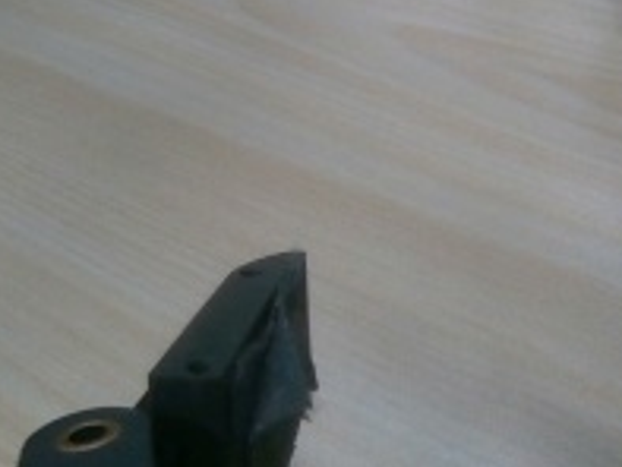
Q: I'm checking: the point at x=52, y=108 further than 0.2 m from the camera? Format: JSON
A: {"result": true}
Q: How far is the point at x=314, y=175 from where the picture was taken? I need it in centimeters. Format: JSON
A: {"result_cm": 21.7}
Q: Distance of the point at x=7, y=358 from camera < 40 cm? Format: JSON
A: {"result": true}
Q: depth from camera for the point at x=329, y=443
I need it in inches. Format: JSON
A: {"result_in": 6.2}
